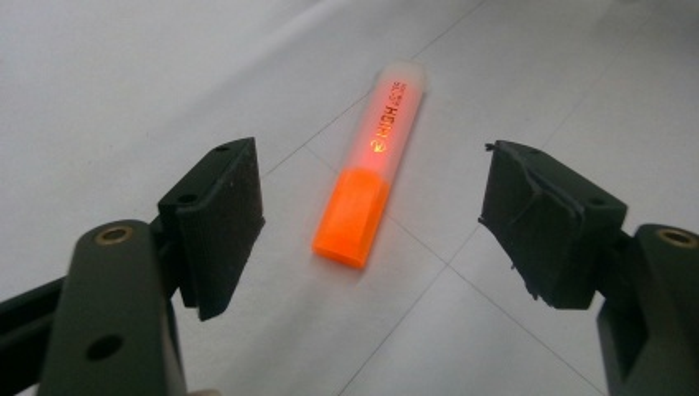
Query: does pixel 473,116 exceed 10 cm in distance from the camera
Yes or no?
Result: Yes.
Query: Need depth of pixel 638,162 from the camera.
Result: 18.6 cm.
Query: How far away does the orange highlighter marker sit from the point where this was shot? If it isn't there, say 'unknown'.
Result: 16.2 cm.
